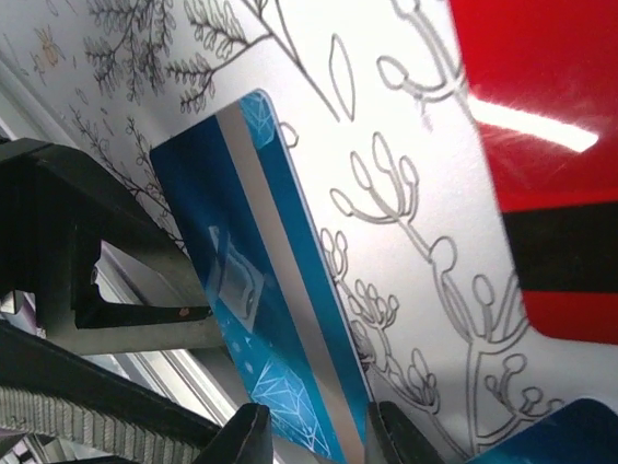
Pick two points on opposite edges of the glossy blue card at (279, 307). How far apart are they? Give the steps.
Real size ~ 8.5 cm
Opposite edges: (205, 121), (342, 463)
Size in the image = sqrt((342 - 205)**2 + (463 - 121)**2) = 368 px
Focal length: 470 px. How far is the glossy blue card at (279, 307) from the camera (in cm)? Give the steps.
Depth = focal length * real size / size in the image = 470 * 8.5 / 368 = 10.9 cm
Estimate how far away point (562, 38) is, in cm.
4.6
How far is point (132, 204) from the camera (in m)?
0.138
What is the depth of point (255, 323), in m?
0.116
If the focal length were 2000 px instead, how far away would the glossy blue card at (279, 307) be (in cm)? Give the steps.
Depth = focal length * real size / size in the image = 2000 * 8.5 / 368 = 46.2 cm
